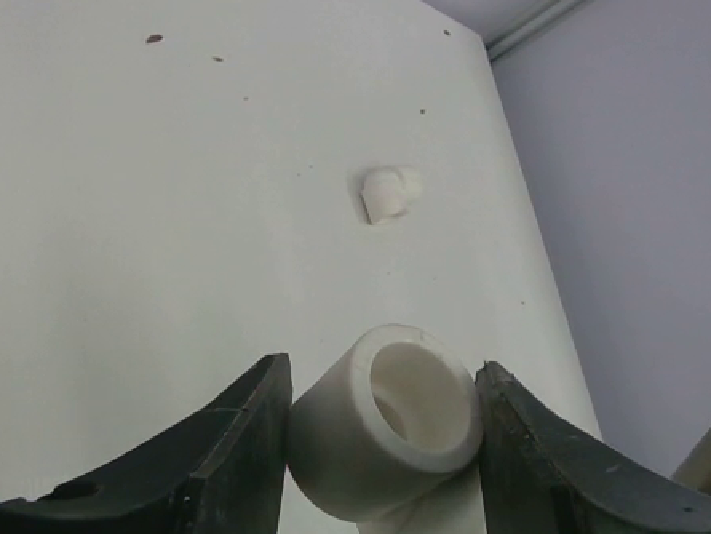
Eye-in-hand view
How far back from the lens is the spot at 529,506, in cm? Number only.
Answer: 8.7
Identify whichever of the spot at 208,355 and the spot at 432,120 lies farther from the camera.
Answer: spot at 432,120
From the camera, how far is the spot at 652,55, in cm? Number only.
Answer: 75.5
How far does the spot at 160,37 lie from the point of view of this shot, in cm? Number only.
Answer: 45.5
